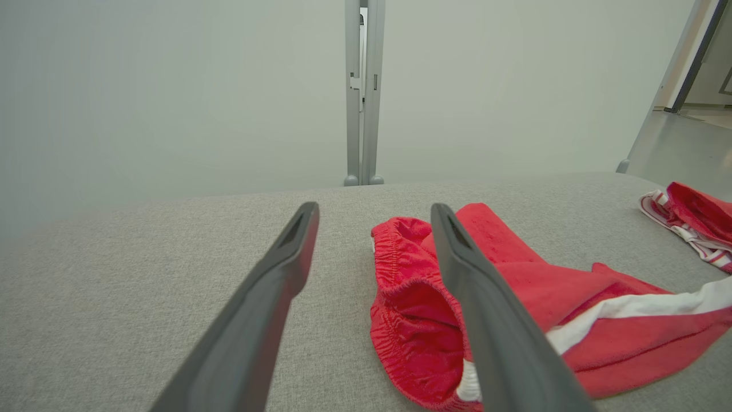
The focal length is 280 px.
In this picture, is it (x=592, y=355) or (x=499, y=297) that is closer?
(x=499, y=297)

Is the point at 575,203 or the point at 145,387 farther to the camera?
the point at 575,203

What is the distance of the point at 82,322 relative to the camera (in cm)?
21.9

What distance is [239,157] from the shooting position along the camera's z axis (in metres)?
0.694

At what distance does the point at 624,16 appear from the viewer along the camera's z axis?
70.5 cm

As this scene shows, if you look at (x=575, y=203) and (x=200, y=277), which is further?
(x=575, y=203)

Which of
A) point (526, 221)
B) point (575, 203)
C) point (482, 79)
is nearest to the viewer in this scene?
point (526, 221)

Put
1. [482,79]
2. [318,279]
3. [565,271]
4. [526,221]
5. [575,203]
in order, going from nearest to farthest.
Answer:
[565,271] < [318,279] < [526,221] < [575,203] < [482,79]

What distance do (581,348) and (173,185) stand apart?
812 mm

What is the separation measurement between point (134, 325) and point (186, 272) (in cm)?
6.0

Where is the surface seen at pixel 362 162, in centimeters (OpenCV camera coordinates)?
(-0.7, -9.4, 77.0)

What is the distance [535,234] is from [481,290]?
0.314 meters

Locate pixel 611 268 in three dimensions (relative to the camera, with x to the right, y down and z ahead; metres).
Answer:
(0.245, 0.072, 0.271)

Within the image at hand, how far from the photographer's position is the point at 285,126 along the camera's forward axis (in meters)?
0.683

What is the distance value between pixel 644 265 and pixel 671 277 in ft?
0.084

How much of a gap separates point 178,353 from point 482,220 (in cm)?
26.2

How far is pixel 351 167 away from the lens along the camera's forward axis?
2.541 feet

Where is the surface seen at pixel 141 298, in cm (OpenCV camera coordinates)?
(-19.7, 9.0, 24.1)

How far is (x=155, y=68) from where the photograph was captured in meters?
0.566

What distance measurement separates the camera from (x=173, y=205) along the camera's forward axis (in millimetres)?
390

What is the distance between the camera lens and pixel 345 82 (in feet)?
2.181

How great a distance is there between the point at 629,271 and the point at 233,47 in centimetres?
74.0

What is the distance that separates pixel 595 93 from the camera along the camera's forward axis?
80.5 centimetres
